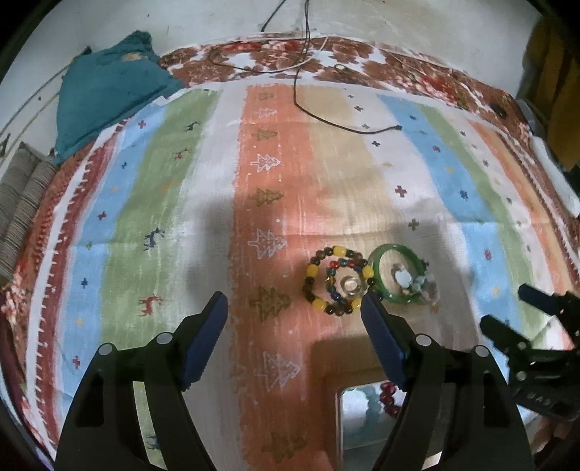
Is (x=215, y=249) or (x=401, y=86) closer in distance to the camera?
(x=215, y=249)

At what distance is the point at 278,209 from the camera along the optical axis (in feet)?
0.883

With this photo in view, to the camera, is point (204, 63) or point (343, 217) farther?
point (204, 63)

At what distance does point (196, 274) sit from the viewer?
0.223 meters

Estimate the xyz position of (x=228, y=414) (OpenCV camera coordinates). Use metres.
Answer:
(-0.061, 0.163, 0.153)

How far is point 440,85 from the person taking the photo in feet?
1.733

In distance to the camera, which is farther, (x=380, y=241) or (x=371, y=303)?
(x=380, y=241)

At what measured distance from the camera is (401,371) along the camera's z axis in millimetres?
63

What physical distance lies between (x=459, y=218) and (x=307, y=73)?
51.2 cm

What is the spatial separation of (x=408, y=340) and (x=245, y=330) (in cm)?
16.3

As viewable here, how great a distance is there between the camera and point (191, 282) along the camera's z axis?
21.9cm

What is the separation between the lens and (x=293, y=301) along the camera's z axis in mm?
219

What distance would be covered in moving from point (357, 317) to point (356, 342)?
2.7 cm

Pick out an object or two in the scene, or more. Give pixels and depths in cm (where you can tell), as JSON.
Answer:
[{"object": "black cable", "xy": [328, 123]}, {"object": "yellow-and-dark beaded bracelet", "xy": [337, 280]}, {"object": "green bangle", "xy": [399, 272]}, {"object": "metal tin", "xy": [366, 424], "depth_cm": 15.6}]

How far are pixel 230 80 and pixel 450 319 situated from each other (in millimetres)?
666

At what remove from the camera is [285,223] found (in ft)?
0.857

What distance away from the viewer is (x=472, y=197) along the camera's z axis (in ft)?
0.991

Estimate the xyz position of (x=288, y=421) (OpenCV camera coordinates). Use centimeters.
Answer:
(-0.5, 16.9, 15.5)
